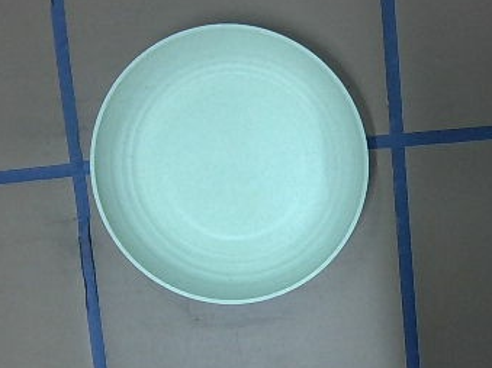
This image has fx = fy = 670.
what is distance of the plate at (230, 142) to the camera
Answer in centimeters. 50.0 centimeters.
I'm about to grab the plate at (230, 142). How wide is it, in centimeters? 20.0 centimeters.
